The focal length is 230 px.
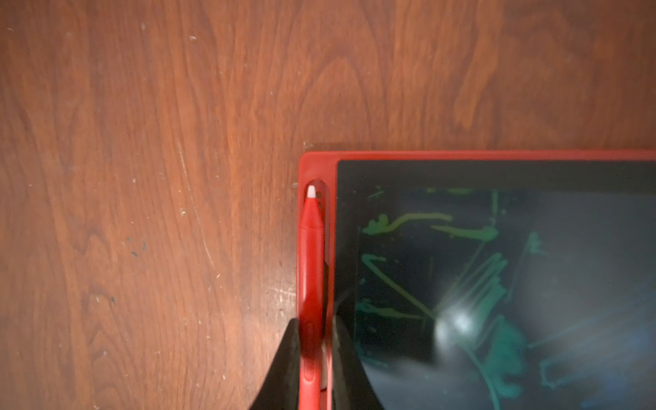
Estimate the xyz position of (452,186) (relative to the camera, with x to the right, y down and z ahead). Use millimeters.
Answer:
(46, -5, 79)

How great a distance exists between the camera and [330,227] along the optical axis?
8.8 cm

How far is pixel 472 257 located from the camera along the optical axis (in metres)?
0.08

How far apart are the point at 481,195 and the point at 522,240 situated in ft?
0.07

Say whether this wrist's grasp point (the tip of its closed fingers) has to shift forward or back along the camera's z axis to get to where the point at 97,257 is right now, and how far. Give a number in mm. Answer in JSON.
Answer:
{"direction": "forward", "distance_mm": 26}

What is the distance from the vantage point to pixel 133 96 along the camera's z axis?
103 mm

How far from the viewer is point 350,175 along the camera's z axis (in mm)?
84

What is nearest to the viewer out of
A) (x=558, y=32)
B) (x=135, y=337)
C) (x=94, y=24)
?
(x=558, y=32)

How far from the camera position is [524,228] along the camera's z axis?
7.8 cm

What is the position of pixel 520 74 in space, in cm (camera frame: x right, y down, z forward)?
(6.5, -3.8, 7.3)

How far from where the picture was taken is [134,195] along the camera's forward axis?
0.11m

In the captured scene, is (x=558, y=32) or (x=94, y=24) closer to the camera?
(x=558, y=32)

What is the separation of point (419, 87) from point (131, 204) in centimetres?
13.5

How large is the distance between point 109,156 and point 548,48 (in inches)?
6.99

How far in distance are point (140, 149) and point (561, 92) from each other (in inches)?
6.40

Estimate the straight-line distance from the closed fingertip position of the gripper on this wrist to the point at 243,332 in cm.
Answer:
3.9

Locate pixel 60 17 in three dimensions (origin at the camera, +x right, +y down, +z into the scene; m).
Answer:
(-0.118, -0.079, 0.105)

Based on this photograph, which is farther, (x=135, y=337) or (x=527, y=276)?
(x=135, y=337)

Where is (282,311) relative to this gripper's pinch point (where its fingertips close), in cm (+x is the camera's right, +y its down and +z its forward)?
(-1.6, -0.5, 0.7)

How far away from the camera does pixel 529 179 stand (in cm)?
7.5

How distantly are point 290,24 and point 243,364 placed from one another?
140 millimetres

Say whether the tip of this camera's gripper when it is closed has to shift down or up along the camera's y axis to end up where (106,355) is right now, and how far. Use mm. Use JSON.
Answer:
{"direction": "down", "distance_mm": 31}

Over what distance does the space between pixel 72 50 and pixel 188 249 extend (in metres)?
0.10

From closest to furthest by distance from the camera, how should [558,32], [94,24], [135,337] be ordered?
[558,32] < [94,24] < [135,337]

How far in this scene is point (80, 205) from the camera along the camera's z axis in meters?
0.12

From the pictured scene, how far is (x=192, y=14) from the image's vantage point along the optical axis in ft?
0.30
